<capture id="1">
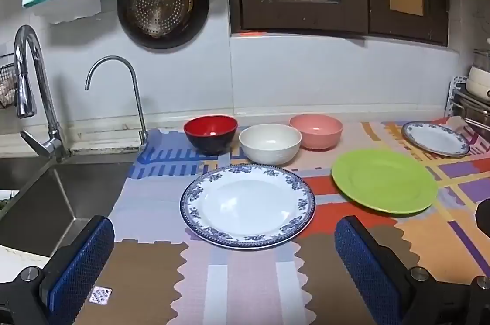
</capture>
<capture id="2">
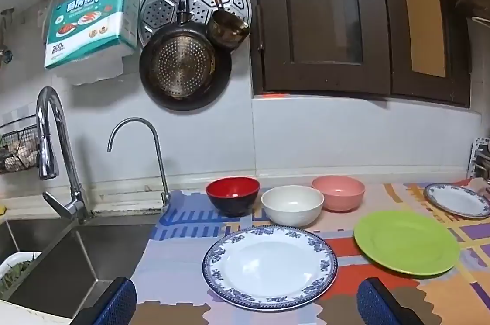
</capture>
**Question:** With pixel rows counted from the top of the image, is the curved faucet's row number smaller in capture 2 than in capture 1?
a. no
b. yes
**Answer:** a.

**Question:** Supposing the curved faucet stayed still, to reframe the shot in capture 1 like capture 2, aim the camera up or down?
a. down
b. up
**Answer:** b.

